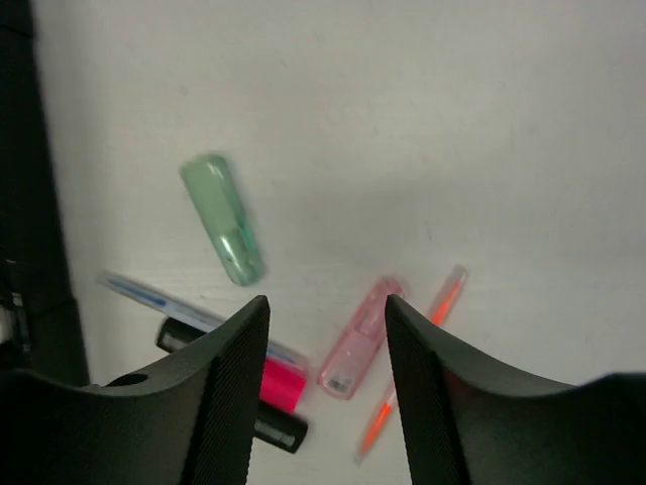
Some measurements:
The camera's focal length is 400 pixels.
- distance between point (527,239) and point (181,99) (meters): 0.228
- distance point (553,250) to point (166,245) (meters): 0.246
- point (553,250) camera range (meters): 0.237
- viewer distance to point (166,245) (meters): 0.265
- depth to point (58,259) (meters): 0.261
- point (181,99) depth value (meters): 0.245
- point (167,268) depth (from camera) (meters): 0.268
